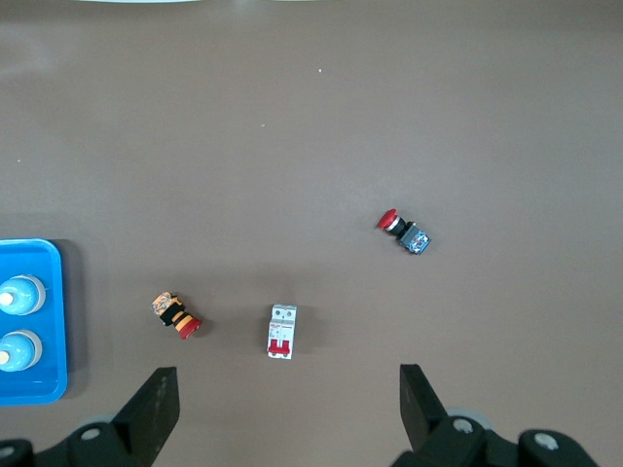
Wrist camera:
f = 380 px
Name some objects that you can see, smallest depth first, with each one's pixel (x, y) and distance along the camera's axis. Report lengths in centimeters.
white circuit breaker: [281, 329], 55.3 cm
blue bottle: [19, 295], 58.0 cm
orange and black connector: [167, 306], 58.8 cm
blue tray: [46, 381], 61.4 cm

